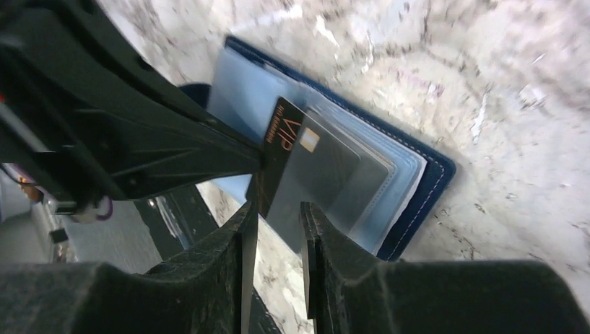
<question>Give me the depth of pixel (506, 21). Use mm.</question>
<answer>112 mm</answer>
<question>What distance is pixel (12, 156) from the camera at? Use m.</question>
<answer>0.133 m</answer>
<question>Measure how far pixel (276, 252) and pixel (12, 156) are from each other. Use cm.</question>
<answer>15.4 cm</answer>
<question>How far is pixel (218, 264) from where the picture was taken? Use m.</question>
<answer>0.075 m</answer>
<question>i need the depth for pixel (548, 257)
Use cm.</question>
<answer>11.7 cm</answer>
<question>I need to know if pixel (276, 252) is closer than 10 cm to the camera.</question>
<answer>no</answer>
